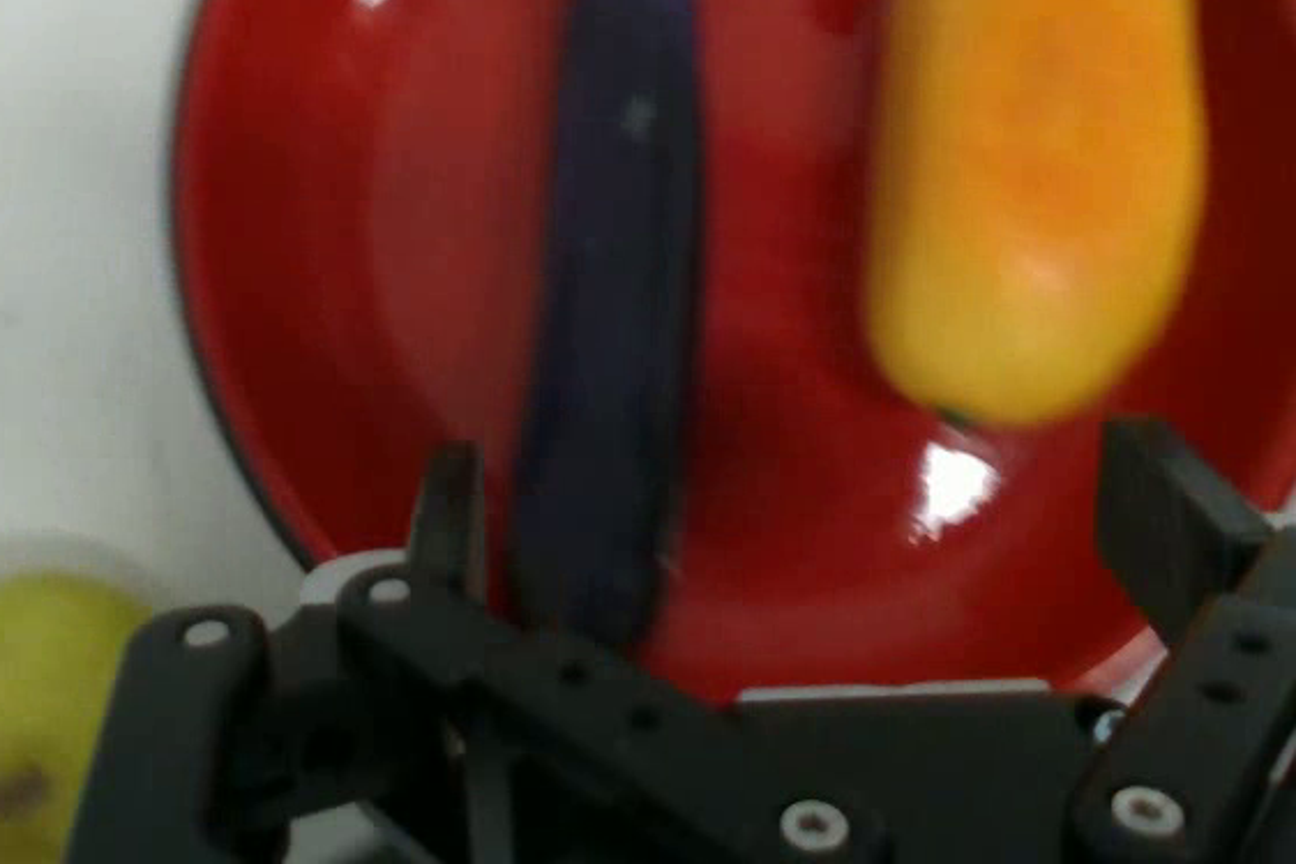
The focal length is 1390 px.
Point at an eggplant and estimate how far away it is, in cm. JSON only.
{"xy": [609, 286], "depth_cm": 29.2}
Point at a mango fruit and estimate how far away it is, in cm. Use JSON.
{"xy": [1034, 127], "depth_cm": 24.5}
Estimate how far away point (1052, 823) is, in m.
0.101
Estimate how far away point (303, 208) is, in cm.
29.9
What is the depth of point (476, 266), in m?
0.306
